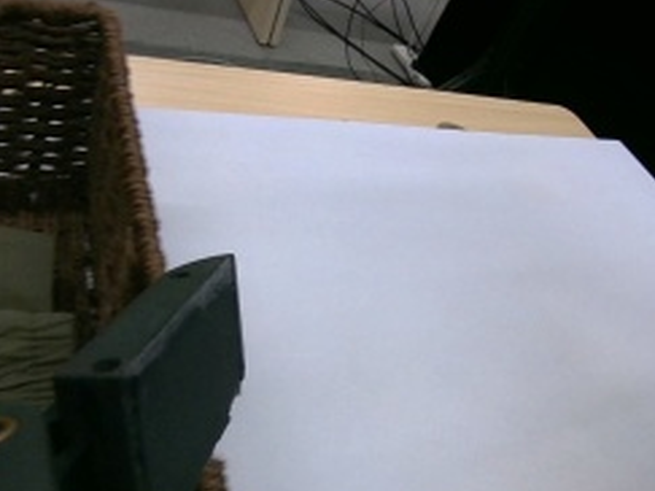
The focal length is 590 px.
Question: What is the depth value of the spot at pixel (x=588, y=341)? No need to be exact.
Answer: Roughly 44 cm.

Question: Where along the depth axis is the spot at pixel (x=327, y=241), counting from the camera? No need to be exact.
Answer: Roughly 42 cm.

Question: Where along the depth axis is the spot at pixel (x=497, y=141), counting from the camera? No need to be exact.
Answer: Roughly 60 cm.

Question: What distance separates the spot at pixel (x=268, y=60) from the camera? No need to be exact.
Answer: Roughly 186 cm.

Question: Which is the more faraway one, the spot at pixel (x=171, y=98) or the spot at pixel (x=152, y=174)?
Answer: The spot at pixel (x=171, y=98).

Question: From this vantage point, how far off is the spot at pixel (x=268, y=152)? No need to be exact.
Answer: Roughly 47 cm.

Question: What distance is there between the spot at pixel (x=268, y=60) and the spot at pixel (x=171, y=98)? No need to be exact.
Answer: Roughly 143 cm.

